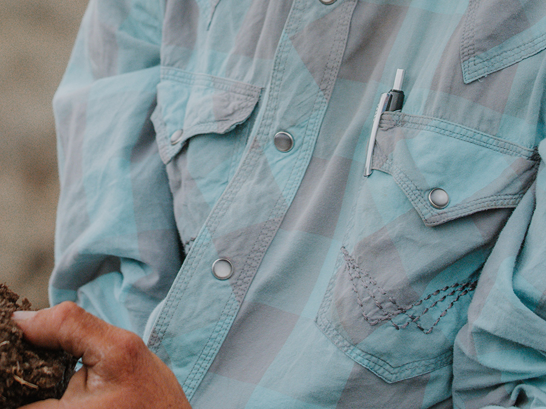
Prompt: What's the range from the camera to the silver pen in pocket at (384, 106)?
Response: The camera sees the silver pen in pocket at (384, 106) at a depth of 548 millimetres.

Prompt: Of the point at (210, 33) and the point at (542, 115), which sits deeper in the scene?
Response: When the point at (210, 33) and the point at (542, 115) are compared by camera distance, the farther is the point at (210, 33).

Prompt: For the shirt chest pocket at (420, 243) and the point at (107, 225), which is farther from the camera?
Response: Seen from the camera, of the shirt chest pocket at (420, 243) and the point at (107, 225) the further one is the point at (107, 225).

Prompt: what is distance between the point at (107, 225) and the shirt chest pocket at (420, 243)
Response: The estimated distance from the shirt chest pocket at (420, 243) to the point at (107, 225) is 211 millimetres.

